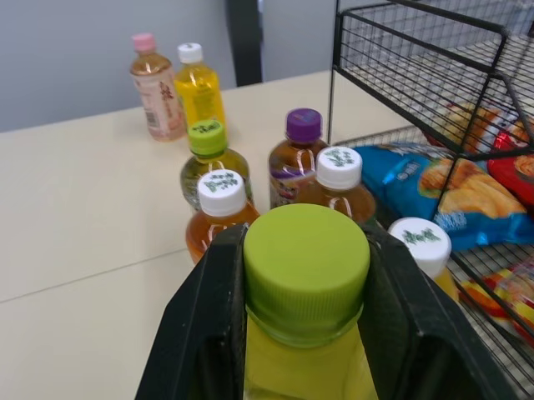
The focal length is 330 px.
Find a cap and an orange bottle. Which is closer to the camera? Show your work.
Cap: pixel (304, 250), depth ≈ 7.9 cm
Orange bottle: pixel (225, 207), depth ≈ 20.8 cm
Depths: 7.9 < 20.8
Answer: cap
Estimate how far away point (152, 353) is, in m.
0.058
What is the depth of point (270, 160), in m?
0.297
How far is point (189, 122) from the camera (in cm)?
45.7
